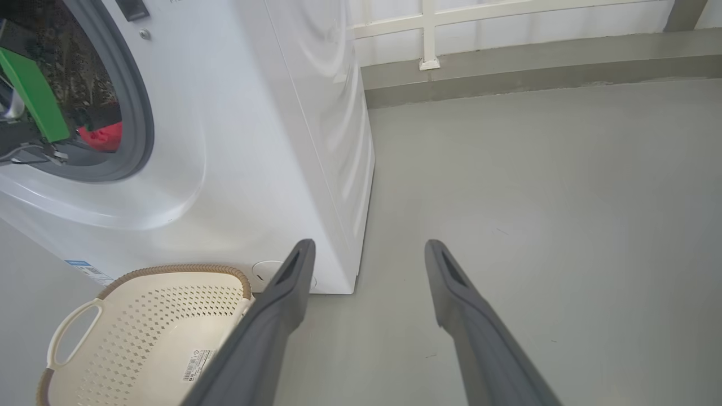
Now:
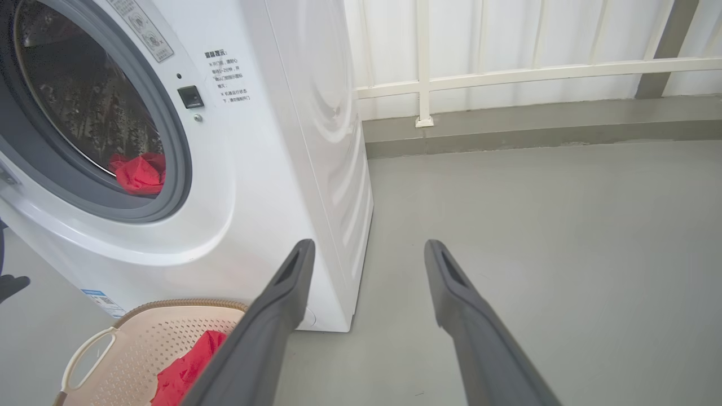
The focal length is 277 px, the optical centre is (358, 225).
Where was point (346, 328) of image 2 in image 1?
[350, 290]
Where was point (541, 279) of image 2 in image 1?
[561, 232]
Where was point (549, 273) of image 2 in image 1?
[570, 226]
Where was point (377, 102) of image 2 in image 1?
[375, 42]
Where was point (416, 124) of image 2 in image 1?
[420, 66]
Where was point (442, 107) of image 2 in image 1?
[449, 48]
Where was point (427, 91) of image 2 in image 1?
[432, 26]
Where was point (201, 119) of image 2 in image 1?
[148, 36]
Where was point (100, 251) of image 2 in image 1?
[71, 216]
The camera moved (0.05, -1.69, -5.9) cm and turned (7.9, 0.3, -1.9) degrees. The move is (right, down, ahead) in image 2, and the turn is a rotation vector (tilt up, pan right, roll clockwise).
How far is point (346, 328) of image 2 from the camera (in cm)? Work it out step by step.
Same point in image 1: (350, 290)
Lens distortion: small
Corrected for the turn = (350, 290) rotated by (-7.9, -0.3, 1.9) degrees = (345, 332)
Shift in y = 332 - 328 = 4 px, too small to triangulate
Estimated depth: about 53.2 cm
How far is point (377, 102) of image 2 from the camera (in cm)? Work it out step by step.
Same point in image 1: (375, 42)
Lens distortion: small
Corrected for the turn = (375, 42) rotated by (-7.9, -0.3, 1.9) degrees = (377, 93)
Shift in y = 93 - 102 = -9 px, too small to triangulate
Estimated depth: about 123.1 cm
